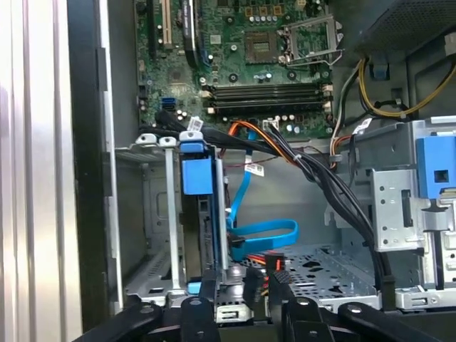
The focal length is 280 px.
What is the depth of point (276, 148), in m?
0.304
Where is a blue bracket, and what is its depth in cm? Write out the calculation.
Position in the image: (436, 151)
Edges: (436, 136), (436, 198)
Apparent size = 198 - 136 = 62 px
Real size ≈ 4.6 cm
Depth = focal length × real size / apparent size = 280 × 4.6 / 62 = 20.8 cm
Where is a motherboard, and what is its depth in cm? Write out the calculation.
Position in the image: (221, 62)
Edges: (138, 69), (330, 69)
Apparent size = 330 - 138 = 192 px
Real size ≈ 24.4 cm
Depth = focal length × real size / apparent size = 280 × 24.4 / 192 = 35.6 cm
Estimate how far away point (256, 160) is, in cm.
31.5
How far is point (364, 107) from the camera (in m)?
0.335
